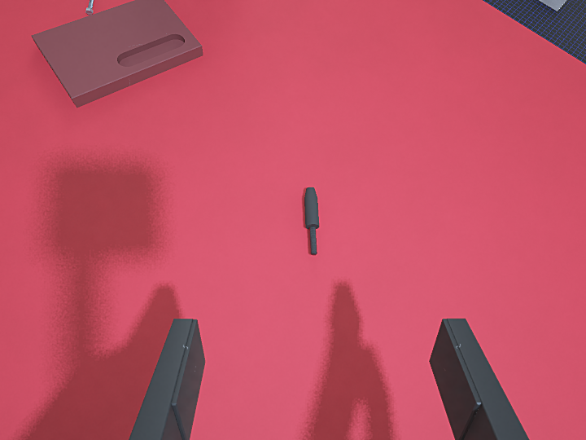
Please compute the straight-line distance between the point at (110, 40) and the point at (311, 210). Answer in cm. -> 19.0
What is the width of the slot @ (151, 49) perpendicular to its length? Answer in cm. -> 1.4
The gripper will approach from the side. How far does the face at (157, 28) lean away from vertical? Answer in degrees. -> 90
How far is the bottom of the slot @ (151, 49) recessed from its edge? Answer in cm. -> 0.5
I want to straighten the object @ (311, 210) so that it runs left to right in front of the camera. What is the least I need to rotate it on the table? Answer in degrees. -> 88
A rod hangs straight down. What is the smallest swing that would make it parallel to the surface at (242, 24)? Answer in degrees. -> 90
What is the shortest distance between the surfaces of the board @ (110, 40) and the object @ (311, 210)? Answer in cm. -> 13.5
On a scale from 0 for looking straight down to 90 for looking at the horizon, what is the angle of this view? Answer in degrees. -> 26
